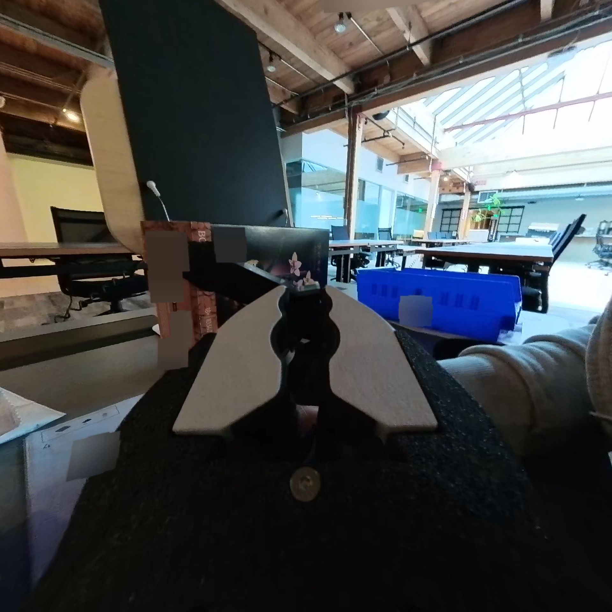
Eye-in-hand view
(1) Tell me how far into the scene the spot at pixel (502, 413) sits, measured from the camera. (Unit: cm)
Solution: about 19.7 cm
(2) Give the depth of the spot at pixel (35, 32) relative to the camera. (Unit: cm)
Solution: about 273.5 cm
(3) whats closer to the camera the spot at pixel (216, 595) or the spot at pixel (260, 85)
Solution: the spot at pixel (216, 595)
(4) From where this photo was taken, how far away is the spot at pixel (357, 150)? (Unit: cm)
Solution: about 436.4 cm
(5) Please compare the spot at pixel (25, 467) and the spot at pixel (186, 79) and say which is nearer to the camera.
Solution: the spot at pixel (25, 467)
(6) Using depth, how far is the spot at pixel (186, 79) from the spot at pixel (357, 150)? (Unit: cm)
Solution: about 468.7 cm
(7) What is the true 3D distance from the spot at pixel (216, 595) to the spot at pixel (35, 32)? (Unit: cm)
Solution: about 492.3 cm
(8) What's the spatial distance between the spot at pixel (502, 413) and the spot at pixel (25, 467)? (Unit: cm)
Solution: about 36.7 cm
